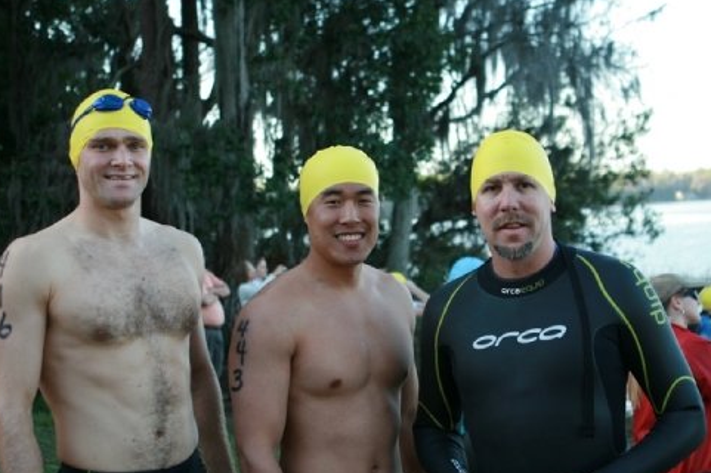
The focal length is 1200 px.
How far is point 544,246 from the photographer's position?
3158 millimetres

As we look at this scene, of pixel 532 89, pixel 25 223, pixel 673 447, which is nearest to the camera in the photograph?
pixel 673 447

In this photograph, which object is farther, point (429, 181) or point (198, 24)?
point (429, 181)

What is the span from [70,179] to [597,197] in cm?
1162

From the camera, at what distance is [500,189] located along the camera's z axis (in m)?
3.19

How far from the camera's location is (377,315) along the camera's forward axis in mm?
3613

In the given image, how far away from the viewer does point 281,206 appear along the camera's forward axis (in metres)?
13.8

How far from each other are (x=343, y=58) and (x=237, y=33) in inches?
95.2

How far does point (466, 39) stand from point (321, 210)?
17000 millimetres

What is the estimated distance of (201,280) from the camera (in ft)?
12.1

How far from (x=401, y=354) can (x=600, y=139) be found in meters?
18.9

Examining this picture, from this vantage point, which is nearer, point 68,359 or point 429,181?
point 68,359

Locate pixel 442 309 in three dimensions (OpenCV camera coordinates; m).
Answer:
(0.24, 0.20, 3.28)

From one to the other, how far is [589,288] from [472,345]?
0.34 meters

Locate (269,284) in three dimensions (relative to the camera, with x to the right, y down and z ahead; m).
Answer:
(-0.26, 0.14, 3.61)

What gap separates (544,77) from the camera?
20263 millimetres

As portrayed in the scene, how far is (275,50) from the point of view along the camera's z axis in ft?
45.7

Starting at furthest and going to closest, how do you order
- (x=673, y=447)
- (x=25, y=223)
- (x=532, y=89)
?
(x=532, y=89)
(x=25, y=223)
(x=673, y=447)

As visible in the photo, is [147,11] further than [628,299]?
Yes

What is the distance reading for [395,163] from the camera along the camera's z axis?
15.0 m

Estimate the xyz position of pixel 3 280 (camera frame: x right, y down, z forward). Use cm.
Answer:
(-93, 12, 320)

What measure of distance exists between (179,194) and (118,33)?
2528 millimetres

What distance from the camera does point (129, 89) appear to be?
13937 mm
